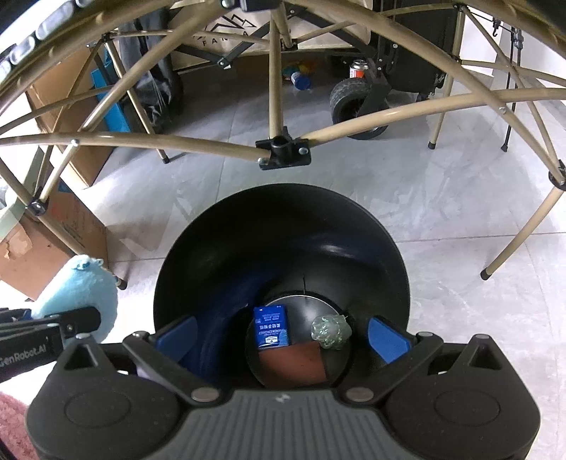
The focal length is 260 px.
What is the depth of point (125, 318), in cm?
50.4
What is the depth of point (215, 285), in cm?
30.9
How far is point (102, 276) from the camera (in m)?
0.172
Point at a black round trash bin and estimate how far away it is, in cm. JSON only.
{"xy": [268, 243], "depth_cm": 33.4}
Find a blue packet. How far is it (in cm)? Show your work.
Location: (270, 321)
Opposite edges: (268, 306), (272, 347)
Size in pixels = √((272 - 268)² + (347 - 306)²) = 41 px
Real size ≈ 7.3 cm
Depth = focal length · real size / size in pixels = 260 · 7.3 / 41 = 46.3 cm
